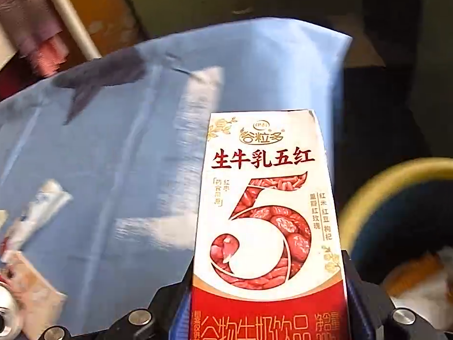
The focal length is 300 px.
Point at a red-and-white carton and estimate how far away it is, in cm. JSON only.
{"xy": [268, 293], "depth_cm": 8.9}
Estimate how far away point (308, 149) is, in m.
0.120
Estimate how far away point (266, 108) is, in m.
0.261
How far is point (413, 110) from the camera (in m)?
1.055
